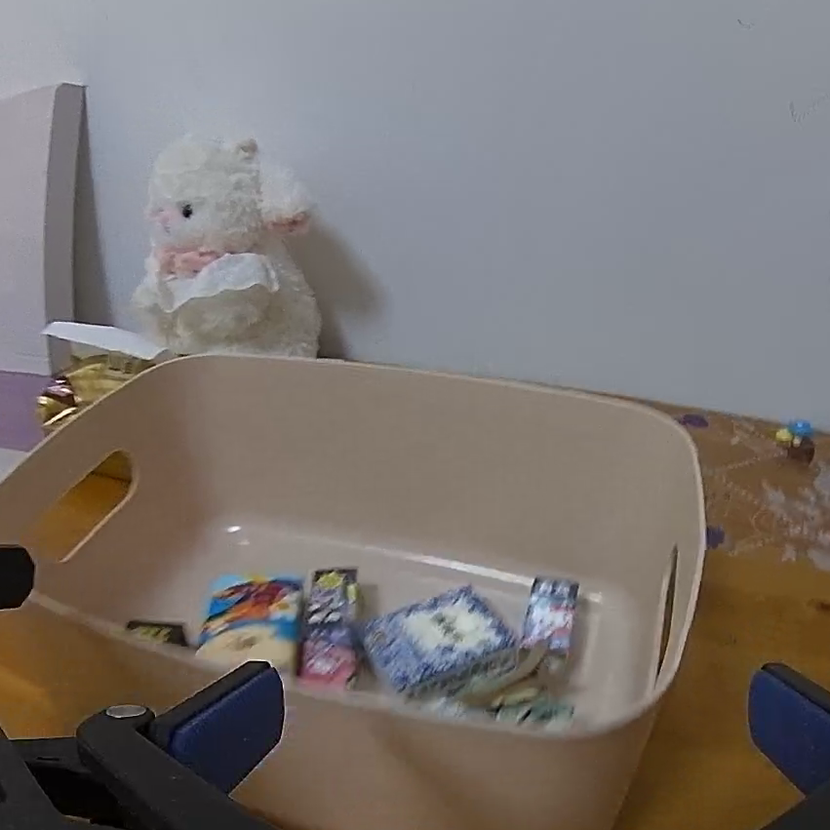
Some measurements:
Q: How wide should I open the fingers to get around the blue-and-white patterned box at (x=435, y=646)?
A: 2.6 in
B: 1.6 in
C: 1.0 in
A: A: 2.6 in
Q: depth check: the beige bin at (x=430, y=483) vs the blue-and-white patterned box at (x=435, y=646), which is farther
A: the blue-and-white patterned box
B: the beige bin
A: B: the beige bin
